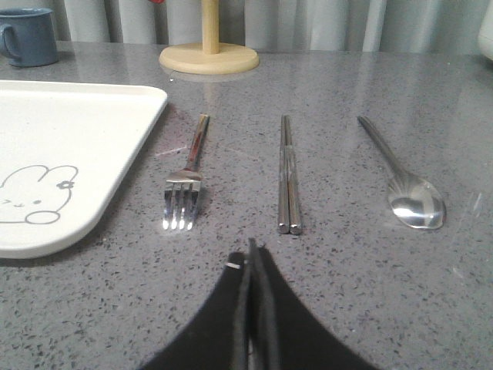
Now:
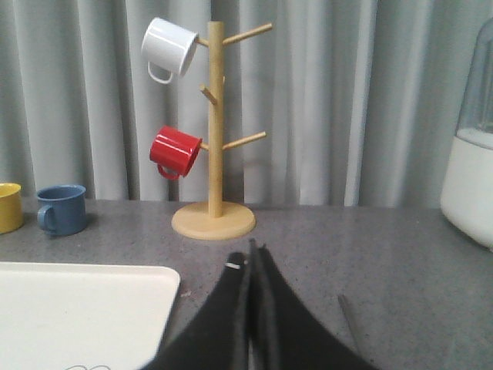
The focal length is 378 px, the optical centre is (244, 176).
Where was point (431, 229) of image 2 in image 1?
[465, 69]
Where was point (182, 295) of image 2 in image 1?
[169, 114]
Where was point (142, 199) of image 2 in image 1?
[125, 42]
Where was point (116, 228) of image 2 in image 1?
[94, 62]
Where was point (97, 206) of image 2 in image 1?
[73, 46]
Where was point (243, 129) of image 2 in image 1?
out of view
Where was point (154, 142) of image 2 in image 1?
out of view
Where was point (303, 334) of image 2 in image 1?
on the gripper
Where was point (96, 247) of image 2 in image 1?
[69, 75]
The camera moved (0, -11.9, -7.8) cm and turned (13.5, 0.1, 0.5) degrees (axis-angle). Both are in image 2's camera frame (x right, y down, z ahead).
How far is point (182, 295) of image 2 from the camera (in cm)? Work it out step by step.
Match in image 1: (169, 114)
Lens distortion: small
With the camera's turn undone = (169, 114) rotated by (-13.5, -0.1, -0.5) degrees = (169, 204)
Disparity in y = 204 - 295 = -91 px
Pixels from centre = 204 - 176 = 28 px
Depth = (focal length * move down - pixels from centre * move ahead) / disparity = (378 * (-11.9) - 28 * (-7.8)) / (-91) = (-4498.2 - (-218.4)) / (-91) = -4279.8 / (-91) = 47.0 cm
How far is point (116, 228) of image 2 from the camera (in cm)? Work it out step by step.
Match in image 1: (94, 62)
Lens distortion: small
With the camera's turn undone = (94, 62) rotated by (-13.5, -0.1, -0.5) degrees = (99, 156)
Disparity in y = 156 - 228 = -72 px
Pixels from centre = 156 - 176 = -20 px
Depth = (focal length * move down - pixels from centre * move ahead) / disparity = (378 * (-11.9) - (-20) * (-7.8)) / (-72) = (-4498.2 - 156) / (-72) = -4654.2 / (-72) = 64.6 cm
